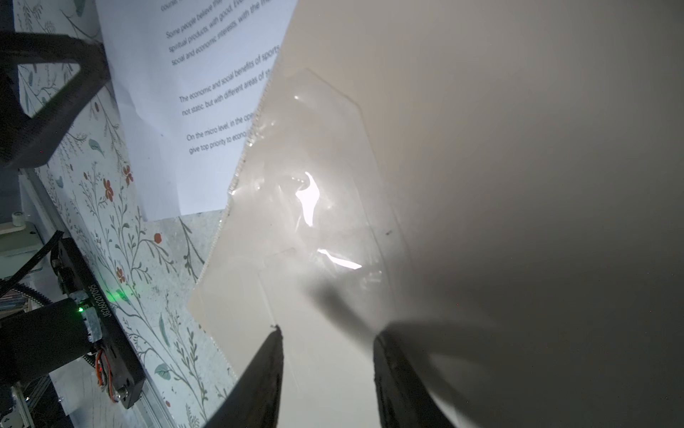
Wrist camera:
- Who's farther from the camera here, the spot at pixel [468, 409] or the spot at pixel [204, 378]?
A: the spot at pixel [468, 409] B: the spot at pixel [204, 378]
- B
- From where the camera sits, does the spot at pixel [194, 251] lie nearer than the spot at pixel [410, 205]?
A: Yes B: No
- B
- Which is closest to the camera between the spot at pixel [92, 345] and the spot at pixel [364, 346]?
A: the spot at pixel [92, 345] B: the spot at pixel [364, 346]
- B
